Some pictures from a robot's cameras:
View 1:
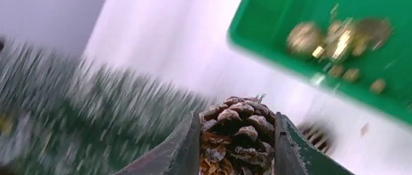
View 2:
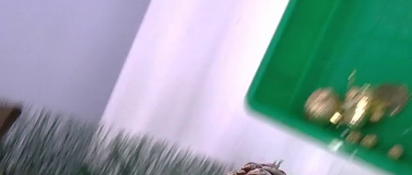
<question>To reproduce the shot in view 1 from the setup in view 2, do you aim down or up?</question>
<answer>down</answer>
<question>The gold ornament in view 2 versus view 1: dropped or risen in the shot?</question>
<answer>dropped</answer>
